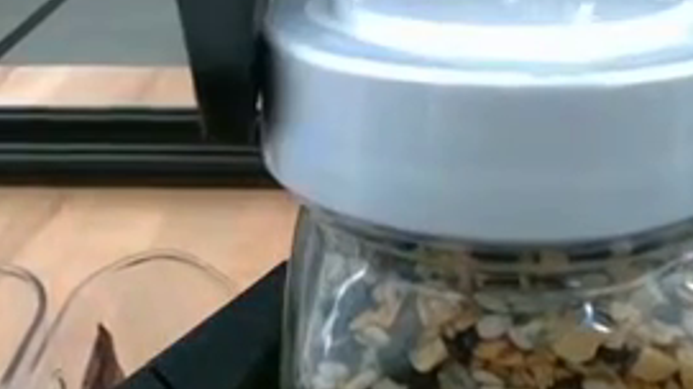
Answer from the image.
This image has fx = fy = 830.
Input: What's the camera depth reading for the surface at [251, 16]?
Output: 6.2 centimetres
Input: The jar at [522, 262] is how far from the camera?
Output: 6.1 centimetres
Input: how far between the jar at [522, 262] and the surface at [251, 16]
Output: 2.7 centimetres
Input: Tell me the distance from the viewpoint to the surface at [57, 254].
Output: 47.4 centimetres
